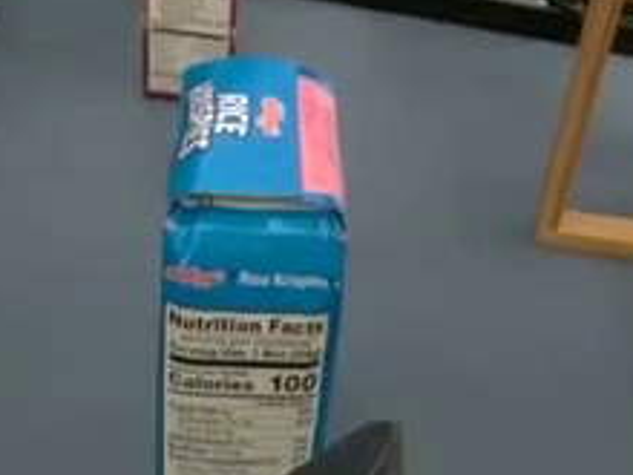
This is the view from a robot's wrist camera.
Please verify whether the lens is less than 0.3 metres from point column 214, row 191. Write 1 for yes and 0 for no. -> 1
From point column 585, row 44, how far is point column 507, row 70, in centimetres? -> Approx. 21.0 centimetres.
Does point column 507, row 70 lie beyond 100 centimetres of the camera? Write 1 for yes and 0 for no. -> 0
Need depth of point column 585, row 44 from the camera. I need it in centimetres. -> Approx. 36.9 centimetres.
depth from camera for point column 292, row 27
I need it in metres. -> Approx. 0.587 metres.
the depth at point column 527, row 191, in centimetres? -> Approx. 45.6 centimetres.
